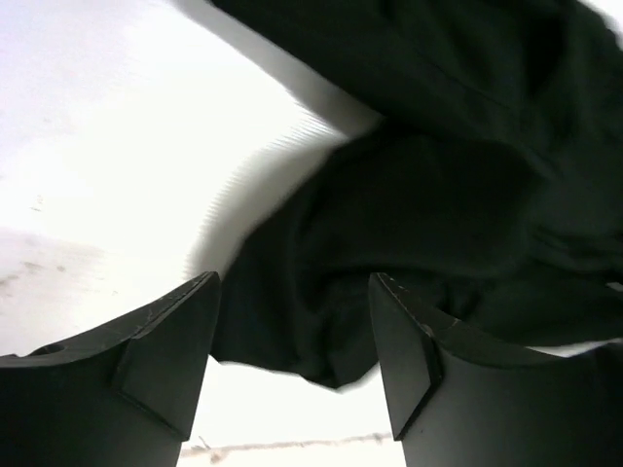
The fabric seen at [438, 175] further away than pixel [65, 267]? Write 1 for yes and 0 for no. 1
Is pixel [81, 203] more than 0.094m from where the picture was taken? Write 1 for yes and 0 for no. 1
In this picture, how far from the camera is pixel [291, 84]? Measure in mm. I'd say 233mm.
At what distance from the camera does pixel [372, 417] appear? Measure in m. 0.350m.
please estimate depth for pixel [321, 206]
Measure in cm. About 24.9cm.
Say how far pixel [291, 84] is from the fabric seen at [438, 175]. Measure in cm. About 11.2cm.
